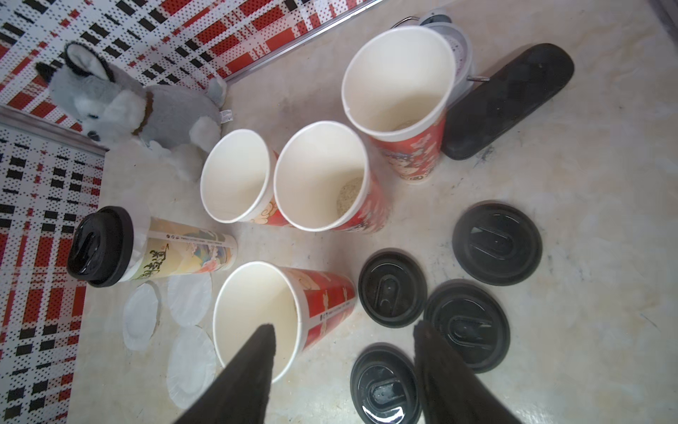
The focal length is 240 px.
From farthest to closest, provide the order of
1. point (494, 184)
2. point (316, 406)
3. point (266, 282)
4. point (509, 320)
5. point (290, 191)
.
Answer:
point (316, 406) → point (494, 184) → point (509, 320) → point (266, 282) → point (290, 191)

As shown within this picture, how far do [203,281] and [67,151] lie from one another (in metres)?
0.61

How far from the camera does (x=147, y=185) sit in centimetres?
57.4

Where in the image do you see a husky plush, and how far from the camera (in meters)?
[128, 102], 0.371 meters

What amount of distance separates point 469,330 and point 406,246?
11.2 cm

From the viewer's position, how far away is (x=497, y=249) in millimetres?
269

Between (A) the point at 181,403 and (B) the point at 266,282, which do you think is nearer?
(B) the point at 266,282

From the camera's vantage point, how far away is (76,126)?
0.64 metres

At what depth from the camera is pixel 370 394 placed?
0.29 m

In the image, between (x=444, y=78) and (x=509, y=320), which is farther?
(x=509, y=320)

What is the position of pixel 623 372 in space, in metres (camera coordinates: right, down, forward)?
(0.269, 0.147, 0.226)

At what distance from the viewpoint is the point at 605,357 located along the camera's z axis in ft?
0.76

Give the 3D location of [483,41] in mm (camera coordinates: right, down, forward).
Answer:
(203, -222, 338)

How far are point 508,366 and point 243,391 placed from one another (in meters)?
0.30

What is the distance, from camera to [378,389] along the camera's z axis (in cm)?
28.7

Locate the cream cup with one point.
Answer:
(183,249)

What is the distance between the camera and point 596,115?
272 mm

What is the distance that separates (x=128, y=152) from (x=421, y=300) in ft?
2.61

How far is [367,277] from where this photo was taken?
316mm
